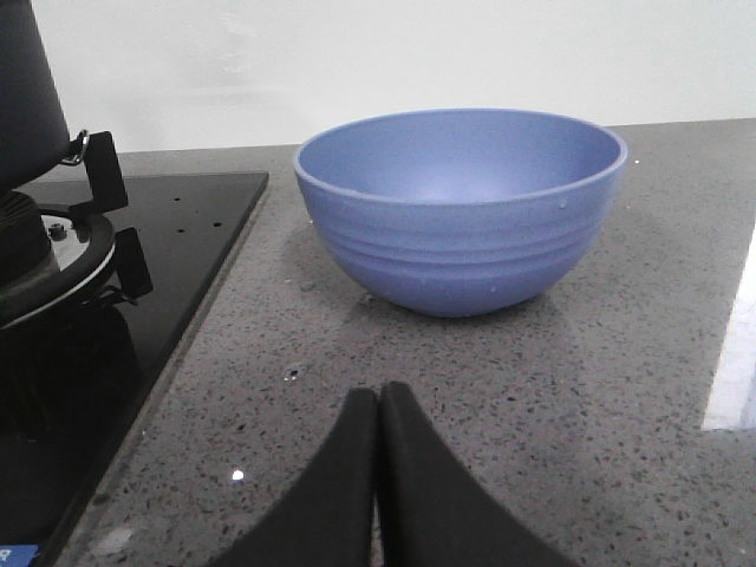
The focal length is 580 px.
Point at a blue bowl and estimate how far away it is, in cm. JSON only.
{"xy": [455, 213], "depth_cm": 20.1}
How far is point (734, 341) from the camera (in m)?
0.25
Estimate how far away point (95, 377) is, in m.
0.24
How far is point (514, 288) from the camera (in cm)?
22.6
